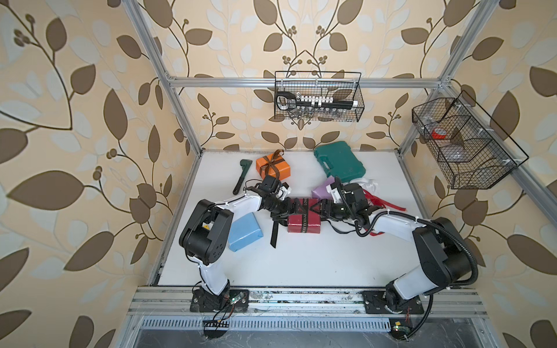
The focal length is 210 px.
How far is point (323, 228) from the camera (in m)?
0.933
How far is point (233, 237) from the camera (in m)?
0.833
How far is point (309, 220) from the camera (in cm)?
86.9
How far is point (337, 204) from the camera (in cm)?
80.8
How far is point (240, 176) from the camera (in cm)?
109.7
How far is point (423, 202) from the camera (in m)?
1.062
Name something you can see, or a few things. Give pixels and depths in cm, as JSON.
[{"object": "green plastic tool case", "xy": [338, 160], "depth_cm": 112.3}]
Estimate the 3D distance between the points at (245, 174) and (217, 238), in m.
0.651
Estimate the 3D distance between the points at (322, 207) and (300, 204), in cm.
9.0
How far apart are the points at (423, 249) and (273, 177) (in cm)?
48.8
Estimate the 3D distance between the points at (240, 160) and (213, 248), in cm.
72.8
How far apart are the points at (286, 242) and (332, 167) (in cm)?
44.1
